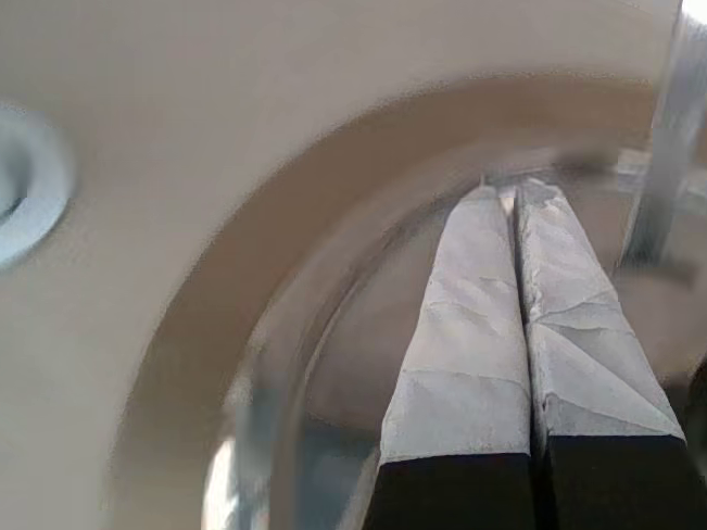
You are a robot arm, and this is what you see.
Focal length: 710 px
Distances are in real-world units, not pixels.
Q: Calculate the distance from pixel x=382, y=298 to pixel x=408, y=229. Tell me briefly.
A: Straight-line distance, pixel x=382, y=298 to pixel x=408, y=229: 25 mm.
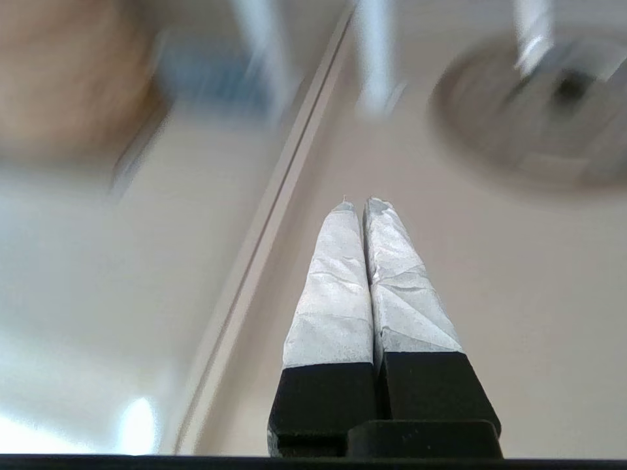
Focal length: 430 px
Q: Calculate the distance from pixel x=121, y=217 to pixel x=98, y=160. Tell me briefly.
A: Straight-line distance, pixel x=121, y=217 to pixel x=98, y=160: 100 mm.
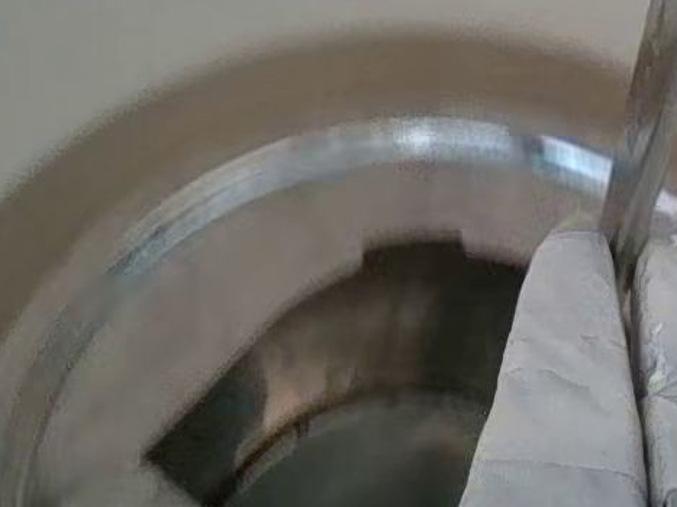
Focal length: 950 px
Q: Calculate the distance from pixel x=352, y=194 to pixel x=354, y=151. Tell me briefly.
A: Straight-line distance, pixel x=352, y=194 to pixel x=354, y=151: 16 mm.
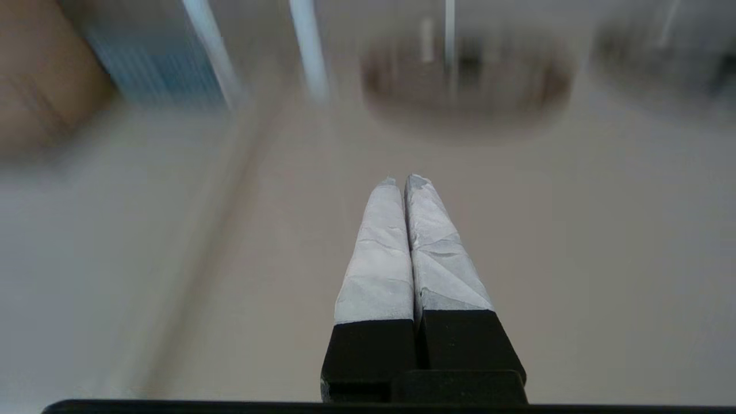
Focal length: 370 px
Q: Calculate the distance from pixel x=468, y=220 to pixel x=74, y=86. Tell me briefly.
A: Straight-line distance, pixel x=468, y=220 to pixel x=74, y=86: 619 mm.
